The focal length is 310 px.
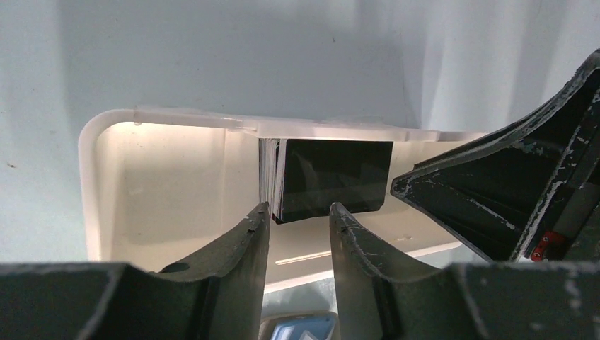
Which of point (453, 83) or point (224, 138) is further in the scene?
point (453, 83)

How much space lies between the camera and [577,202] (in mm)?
130

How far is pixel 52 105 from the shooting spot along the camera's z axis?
0.495 feet

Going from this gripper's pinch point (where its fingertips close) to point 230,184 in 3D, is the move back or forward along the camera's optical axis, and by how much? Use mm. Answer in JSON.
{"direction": "forward", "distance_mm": 59}

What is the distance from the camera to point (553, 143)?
0.420 ft

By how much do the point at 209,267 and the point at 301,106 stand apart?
16.4 cm

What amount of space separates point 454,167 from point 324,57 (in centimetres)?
11.5

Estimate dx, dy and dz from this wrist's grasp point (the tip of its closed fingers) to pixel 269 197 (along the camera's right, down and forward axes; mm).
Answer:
(-20, -1, 53)

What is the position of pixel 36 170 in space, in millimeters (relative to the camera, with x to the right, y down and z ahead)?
(-137, 0, 155)

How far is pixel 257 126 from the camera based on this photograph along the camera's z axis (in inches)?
5.58

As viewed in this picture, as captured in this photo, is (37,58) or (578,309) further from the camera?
(37,58)

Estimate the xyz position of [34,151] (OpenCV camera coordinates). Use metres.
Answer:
(-0.136, -0.010, 0.152)

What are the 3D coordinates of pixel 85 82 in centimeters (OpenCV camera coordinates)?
(-11.1, -4.5, 15.5)

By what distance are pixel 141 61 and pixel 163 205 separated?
3.35 inches

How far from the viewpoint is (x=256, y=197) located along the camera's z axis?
221mm

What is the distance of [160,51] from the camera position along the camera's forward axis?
167 millimetres

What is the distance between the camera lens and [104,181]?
0.520 ft

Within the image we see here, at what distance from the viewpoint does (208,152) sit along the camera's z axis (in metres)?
0.195

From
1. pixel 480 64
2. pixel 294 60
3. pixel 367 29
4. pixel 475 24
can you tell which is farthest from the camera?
pixel 480 64

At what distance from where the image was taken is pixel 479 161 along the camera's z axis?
0.160 metres

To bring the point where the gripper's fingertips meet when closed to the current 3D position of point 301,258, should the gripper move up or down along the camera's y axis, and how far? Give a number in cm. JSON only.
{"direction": "down", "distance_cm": 3.8}

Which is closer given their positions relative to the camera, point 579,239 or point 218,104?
point 579,239

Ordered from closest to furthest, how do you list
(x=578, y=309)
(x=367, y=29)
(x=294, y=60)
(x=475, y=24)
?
(x=578, y=309) → (x=294, y=60) → (x=367, y=29) → (x=475, y=24)

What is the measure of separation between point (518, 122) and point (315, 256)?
0.142m

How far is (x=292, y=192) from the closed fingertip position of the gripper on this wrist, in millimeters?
41

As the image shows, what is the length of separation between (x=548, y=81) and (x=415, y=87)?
0.782ft

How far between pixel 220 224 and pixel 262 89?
97mm
